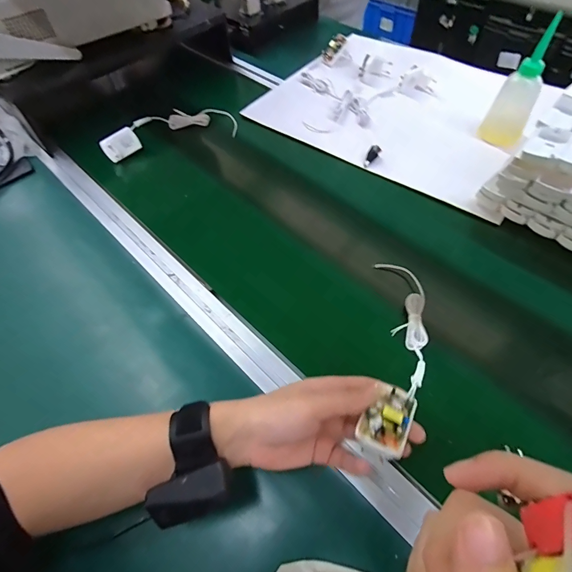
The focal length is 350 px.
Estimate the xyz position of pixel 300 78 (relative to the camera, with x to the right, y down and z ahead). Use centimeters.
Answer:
(3.1, -44.5, 75.0)

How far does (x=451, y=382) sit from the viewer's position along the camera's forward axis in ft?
1.573

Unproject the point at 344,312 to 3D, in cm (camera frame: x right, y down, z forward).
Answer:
(11.1, 5.1, 66.5)

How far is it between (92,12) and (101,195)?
1.163 ft

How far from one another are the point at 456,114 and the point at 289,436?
2.180 feet

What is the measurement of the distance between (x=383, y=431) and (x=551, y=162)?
37.2cm

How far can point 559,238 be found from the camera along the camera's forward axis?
0.481m

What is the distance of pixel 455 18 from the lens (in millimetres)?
2150

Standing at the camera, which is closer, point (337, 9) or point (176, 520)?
point (176, 520)

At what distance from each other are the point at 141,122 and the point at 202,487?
61.9 centimetres

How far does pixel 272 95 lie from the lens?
725 millimetres

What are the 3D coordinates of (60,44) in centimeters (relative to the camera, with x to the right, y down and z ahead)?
(-40.8, -43.6, 63.3)

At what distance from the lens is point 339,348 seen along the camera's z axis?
664 millimetres

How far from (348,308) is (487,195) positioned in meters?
0.292

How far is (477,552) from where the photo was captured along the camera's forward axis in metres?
0.124

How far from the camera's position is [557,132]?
43.7 centimetres

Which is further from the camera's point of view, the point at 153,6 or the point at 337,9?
the point at 337,9

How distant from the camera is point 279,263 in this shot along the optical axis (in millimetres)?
890

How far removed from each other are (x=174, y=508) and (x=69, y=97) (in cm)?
77.7

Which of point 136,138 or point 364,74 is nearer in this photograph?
point 136,138

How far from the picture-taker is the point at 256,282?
0.892 m

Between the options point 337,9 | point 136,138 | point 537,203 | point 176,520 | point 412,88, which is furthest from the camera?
point 337,9

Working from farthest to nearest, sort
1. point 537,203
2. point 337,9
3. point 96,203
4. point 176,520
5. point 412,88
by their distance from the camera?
1. point 337,9
2. point 412,88
3. point 96,203
4. point 537,203
5. point 176,520
